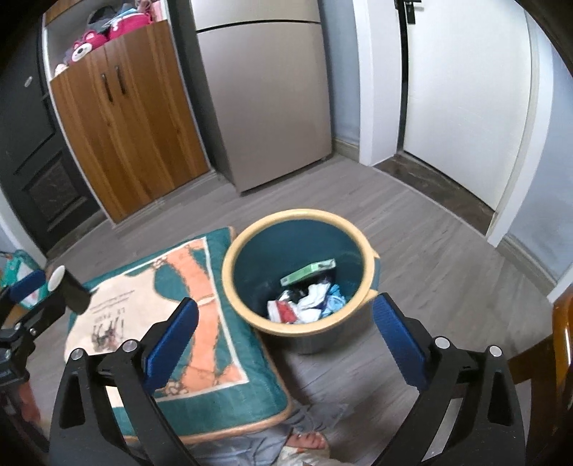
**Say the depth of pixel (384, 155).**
109.3cm

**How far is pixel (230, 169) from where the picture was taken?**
88.8cm

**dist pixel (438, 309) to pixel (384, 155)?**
89.6cm

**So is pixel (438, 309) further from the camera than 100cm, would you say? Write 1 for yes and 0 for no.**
0

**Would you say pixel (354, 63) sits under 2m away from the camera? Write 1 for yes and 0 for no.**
1

